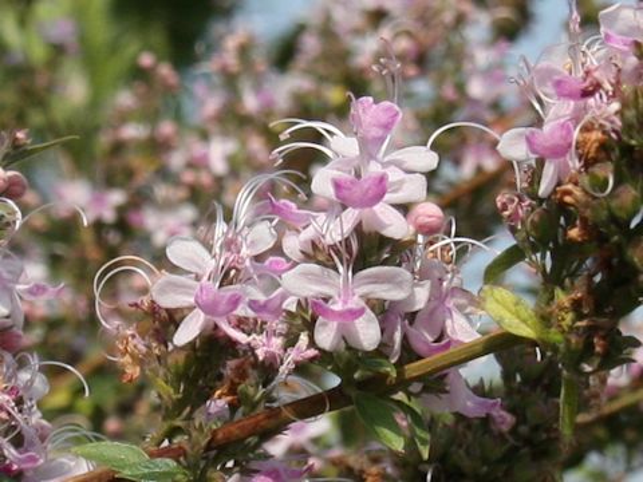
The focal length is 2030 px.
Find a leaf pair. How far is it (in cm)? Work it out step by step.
Position in the image: (516, 315)
Edge pixels: (481, 291), (559, 343)
Size in the image = √((559 − 481)² + (343 − 291)²) = 94 px
Physical size ≈ 1.2 cm
Depth = focal length × physical size / size in the image = 2030 × 1.2 / 94 = 25.9 cm
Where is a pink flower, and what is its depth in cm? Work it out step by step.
Position in the image: (347, 301)
Edge pixels: (283, 285), (406, 296)
Size in the image = √((406 − 283)² + (296 − 285)²) = 123 px
Physical size ≈ 1.5 cm
Depth = focal length × physical size / size in the image = 2030 × 1.5 / 123 = 24.8 cm
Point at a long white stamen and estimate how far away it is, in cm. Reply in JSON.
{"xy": [460, 125], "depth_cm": 30.4}
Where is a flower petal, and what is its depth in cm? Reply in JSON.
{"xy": [383, 283], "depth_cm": 25.4}
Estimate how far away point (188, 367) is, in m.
0.265
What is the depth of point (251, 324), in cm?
26.4
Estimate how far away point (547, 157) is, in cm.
25.8
